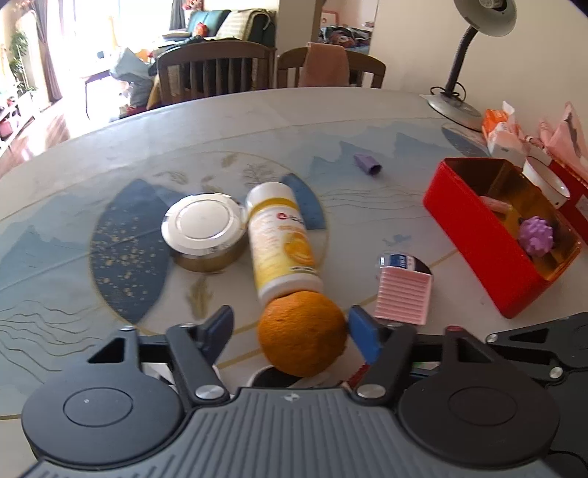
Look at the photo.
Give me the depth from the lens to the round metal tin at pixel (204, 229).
Approx. 216 millimeters.
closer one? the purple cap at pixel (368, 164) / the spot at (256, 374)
The spot at (256, 374).
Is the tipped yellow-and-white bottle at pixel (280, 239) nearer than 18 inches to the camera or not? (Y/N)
Y.
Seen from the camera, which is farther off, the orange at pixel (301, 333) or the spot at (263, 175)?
The spot at (263, 175).
